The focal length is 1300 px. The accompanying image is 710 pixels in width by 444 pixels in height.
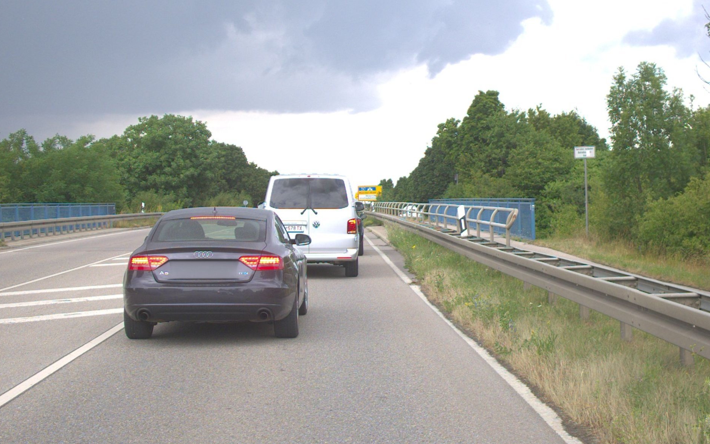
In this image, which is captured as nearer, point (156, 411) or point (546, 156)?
point (156, 411)

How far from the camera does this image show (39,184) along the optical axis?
66.7 metres

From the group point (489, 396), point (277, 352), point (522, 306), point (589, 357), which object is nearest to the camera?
point (489, 396)

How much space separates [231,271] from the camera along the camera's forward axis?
12931 millimetres

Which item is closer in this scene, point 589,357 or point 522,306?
point 589,357

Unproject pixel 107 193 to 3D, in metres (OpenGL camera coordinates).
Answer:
(-12.70, 1.45, -66.52)

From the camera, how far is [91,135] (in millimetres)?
71328

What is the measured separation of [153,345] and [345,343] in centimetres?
196

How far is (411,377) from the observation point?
1085 cm

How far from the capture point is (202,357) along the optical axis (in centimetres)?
1224

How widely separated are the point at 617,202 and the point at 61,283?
18.6 meters

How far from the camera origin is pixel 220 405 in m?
9.45

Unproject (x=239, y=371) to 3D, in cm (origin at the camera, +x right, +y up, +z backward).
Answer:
(-100, -128, -1125)

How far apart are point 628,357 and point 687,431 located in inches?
105

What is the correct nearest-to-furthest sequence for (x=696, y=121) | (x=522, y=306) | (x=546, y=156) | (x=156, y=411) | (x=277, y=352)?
(x=156, y=411)
(x=277, y=352)
(x=522, y=306)
(x=696, y=121)
(x=546, y=156)

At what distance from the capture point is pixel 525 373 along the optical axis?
10868mm

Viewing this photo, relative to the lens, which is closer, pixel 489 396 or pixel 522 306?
pixel 489 396

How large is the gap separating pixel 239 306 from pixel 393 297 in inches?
282

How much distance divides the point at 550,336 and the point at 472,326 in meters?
3.01

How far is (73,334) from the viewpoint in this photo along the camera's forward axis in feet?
47.0

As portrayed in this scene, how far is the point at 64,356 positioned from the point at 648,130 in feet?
75.7

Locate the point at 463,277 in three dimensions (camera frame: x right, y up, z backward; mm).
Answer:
(1646, -837, -19710)

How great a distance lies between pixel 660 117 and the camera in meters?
32.5
